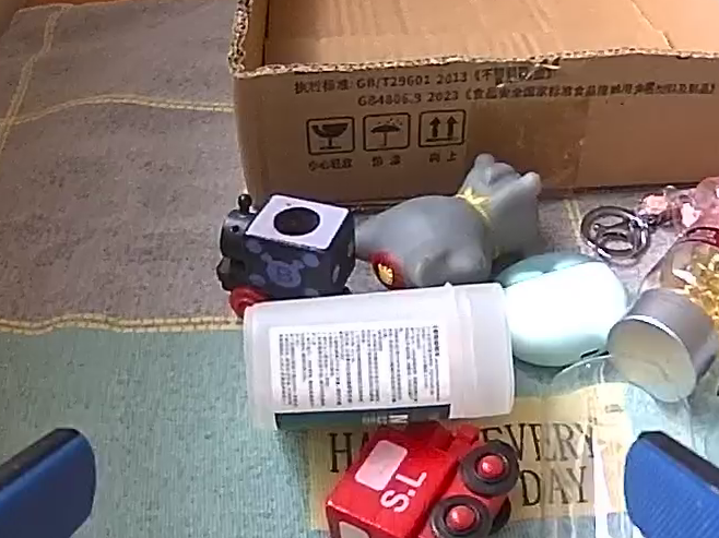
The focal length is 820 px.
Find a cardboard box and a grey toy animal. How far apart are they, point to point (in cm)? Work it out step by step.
Cardboard box: at (410, 32), depth ≈ 47.4 cm
Grey toy animal: at (427, 238), depth ≈ 31.1 cm
Gap in the image plane ≈ 12.4 cm
Depth gap = 47.4 - 31.1 = 16.3 cm
Straight-line distance = sqrt(gap in the image plane^2 + depth gap^2) = sqrt(12.4^2 + 16.3^2) = 20.5 cm
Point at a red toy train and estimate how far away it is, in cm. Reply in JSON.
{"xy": [422, 500], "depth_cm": 24.2}
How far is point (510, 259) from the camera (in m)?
0.338
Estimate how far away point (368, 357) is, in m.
0.248
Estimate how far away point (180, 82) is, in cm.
45.8
